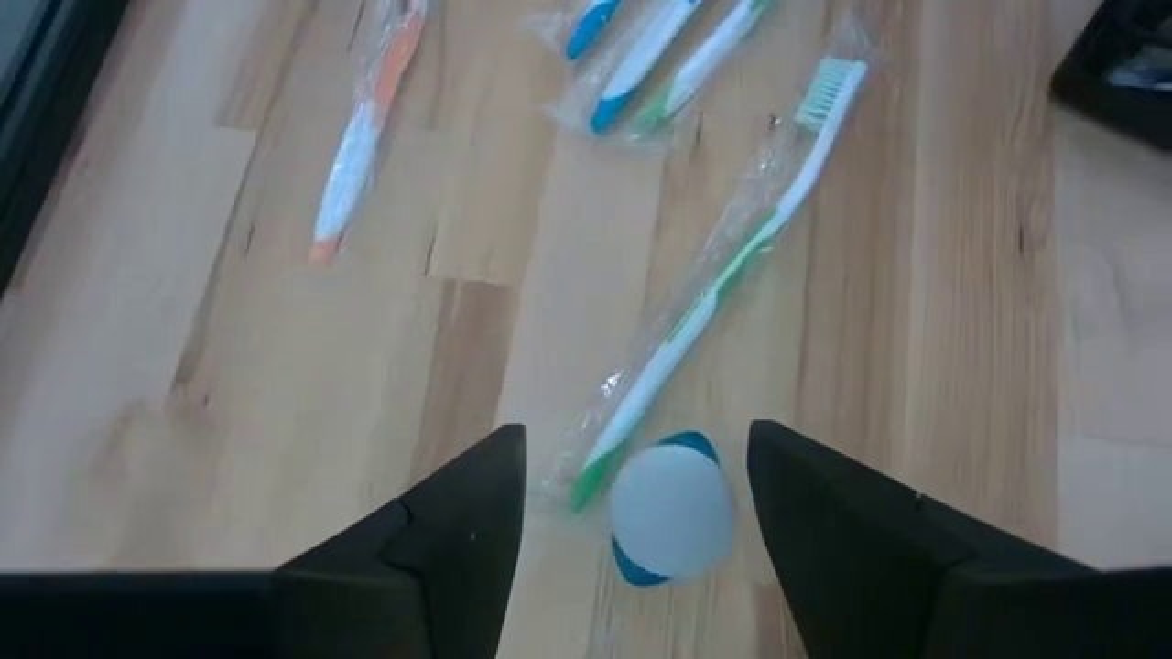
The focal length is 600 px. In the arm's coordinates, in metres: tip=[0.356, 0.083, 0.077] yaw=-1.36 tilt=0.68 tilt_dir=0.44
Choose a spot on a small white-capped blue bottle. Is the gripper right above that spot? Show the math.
Small white-capped blue bottle: at (669, 513)
Spot straight below the gripper: (646, 440)
Error right in the image: about 0.004 m
Error up in the image: about -0.014 m
Image right, in the arm's axes = (cos(yaw), sin(yaw)) = (cos(-1.36), sin(-1.36)) = (0.209, -0.978)
Image up, in the arm's axes = (-sin(yaw), cos(yaw)) = (0.978, 0.209)
Move = error right * image right + error up * image up = 0.004 * (0.209, -0.978) + (-0.014) * (0.978, 0.209) = (-0.013, -0.007) m
Goal = tip + move = (0.356, 0.083) + (-0.013, -0.007) = (0.343, 0.076) m
Length of the move = sqrt((-0.013)^2 + (-0.007)^2) = 0.015 m
Lined up (within 0.02 m)? 0.015 < 0.02, so yes
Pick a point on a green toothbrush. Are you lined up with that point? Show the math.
Green toothbrush: at (727, 279)
Spot straight below the gripper: (646, 440)
Error right in the image: about 0.023 m
Error up in the image: about 0.063 m
Image right, in the arm's axes = (cos(yaw), sin(yaw)) = (cos(-1.36), sin(-1.36)) = (0.209, -0.978)
Image up, in the arm's axes = (-sin(yaw), cos(yaw)) = (0.978, 0.209)
Move = error right * image right + error up * image up = 0.023 * (0.209, -0.978) + 0.063 * (0.978, 0.209) = (0.066, -0.009) m
Goal = tip + move = (0.356, 0.083) + (0.066, -0.009) = (0.422, 0.074) m
Length of the move = sqrt(0.066^2 + (-0.009)^2) = 0.067 m
Lined up (within 0.02 m)? 0.067 >= 0.02, so no
